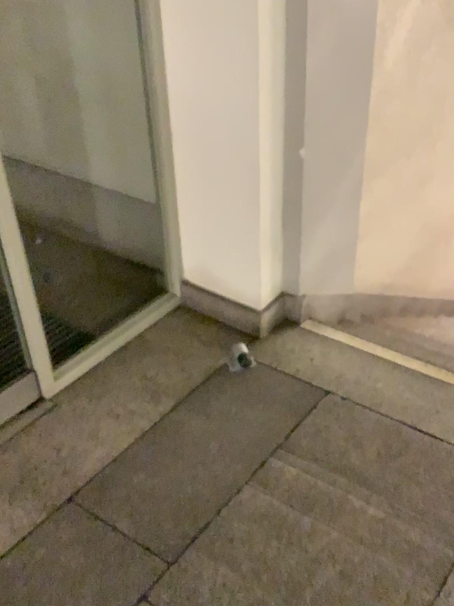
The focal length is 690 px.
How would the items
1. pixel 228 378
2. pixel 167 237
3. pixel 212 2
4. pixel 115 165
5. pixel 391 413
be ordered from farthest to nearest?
pixel 115 165, pixel 167 237, pixel 228 378, pixel 391 413, pixel 212 2

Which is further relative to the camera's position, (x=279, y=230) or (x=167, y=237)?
(x=167, y=237)

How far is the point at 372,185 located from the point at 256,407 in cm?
122

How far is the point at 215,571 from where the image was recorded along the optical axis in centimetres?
163

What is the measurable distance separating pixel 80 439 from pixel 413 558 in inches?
38.9

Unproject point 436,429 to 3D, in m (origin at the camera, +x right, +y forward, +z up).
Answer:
(0.62, 2.00, -0.37)

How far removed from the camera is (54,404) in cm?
215

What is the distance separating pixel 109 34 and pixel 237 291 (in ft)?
3.21

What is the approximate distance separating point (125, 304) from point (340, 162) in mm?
946

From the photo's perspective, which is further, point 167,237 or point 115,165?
point 115,165

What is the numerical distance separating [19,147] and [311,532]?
211cm

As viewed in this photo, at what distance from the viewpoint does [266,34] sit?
1.89 m

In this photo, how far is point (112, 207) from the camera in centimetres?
282

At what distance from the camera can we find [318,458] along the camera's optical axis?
1927 mm

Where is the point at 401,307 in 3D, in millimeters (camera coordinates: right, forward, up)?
(882, 3455, -23)

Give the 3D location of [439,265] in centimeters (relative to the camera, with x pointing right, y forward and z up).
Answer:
(127, 408, 22)

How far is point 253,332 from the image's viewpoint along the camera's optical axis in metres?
2.43

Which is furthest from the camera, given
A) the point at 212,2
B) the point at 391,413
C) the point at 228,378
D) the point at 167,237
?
the point at 167,237

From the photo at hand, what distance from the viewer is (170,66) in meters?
2.12

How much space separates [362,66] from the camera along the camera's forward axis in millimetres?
2332

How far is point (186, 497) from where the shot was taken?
183 cm

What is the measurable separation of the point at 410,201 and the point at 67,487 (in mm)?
2190

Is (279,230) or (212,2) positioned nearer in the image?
(212,2)
